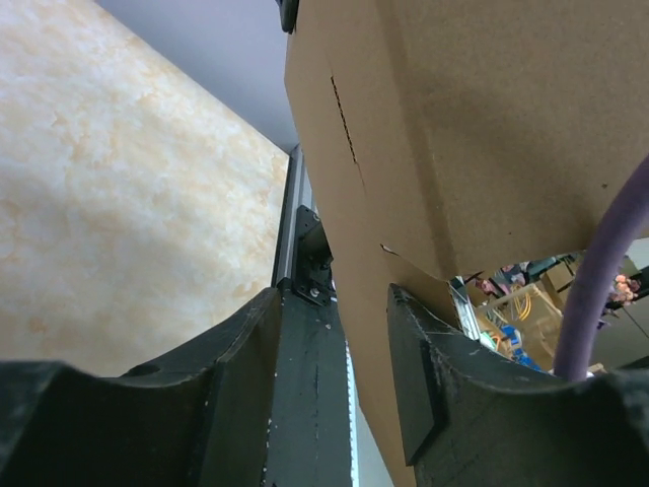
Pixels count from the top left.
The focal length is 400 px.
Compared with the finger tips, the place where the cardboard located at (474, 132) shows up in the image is higher.
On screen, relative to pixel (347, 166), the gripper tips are lower.
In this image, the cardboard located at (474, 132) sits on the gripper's right.
